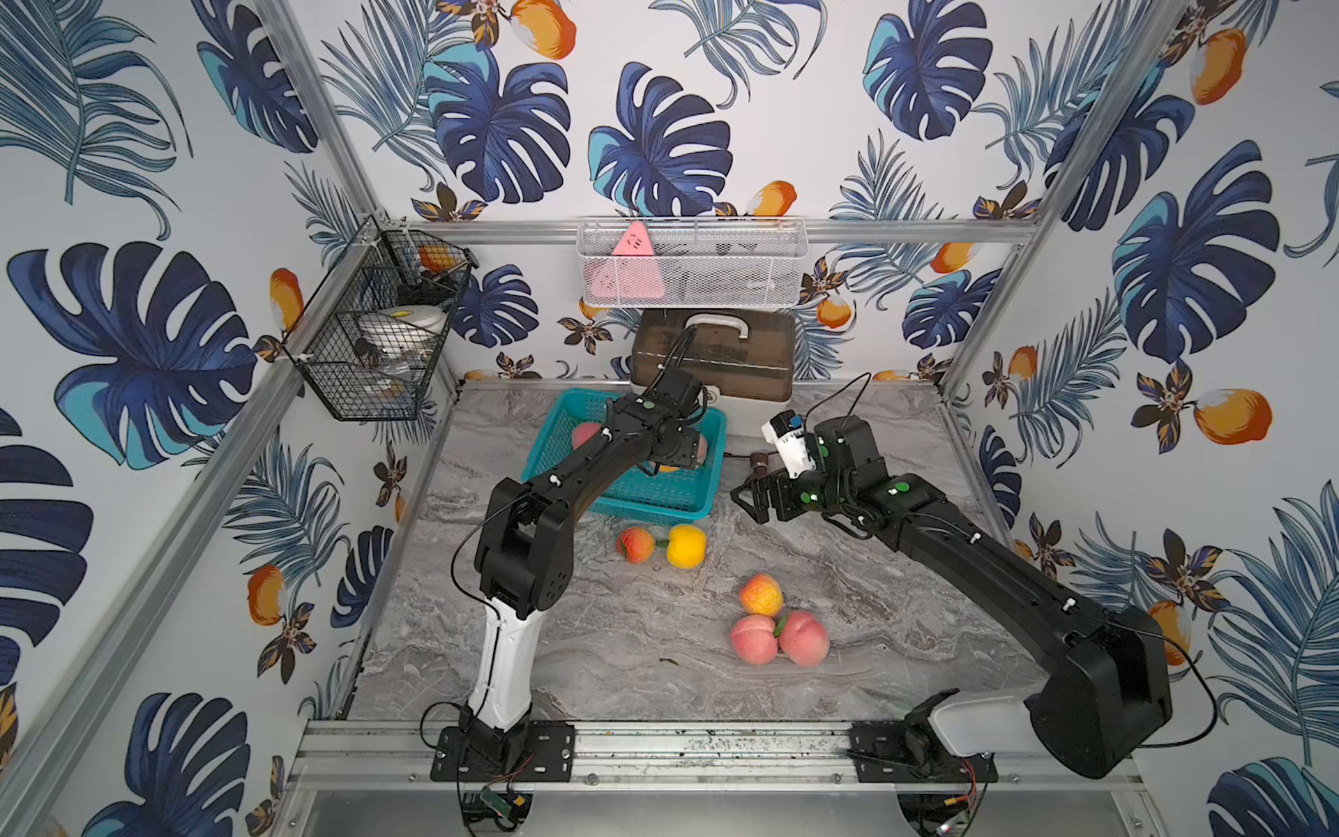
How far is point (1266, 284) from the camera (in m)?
0.583
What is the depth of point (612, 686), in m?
0.821
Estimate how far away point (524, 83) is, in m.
0.785
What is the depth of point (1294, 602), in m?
0.553
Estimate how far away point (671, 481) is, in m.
1.070
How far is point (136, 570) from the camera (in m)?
0.521
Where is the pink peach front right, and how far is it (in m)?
(803, 639), 0.800 m
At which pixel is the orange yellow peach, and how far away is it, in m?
(761, 594), 0.855 m
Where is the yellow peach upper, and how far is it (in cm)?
(687, 546), 91.4 cm
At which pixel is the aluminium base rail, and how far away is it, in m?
(361, 754), 0.771 m
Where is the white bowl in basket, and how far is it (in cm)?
(406, 334), 81.6 cm
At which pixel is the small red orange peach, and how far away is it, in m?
(635, 544), 0.917 m
